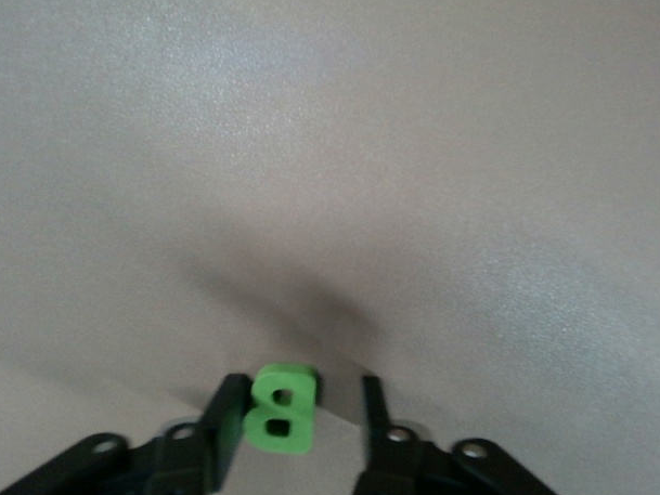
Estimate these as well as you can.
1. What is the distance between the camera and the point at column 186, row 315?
About 150 mm
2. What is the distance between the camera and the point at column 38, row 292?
About 148 mm
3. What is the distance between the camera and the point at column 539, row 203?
About 144 mm
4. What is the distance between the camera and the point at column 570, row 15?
About 134 mm
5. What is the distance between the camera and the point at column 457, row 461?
About 105 mm
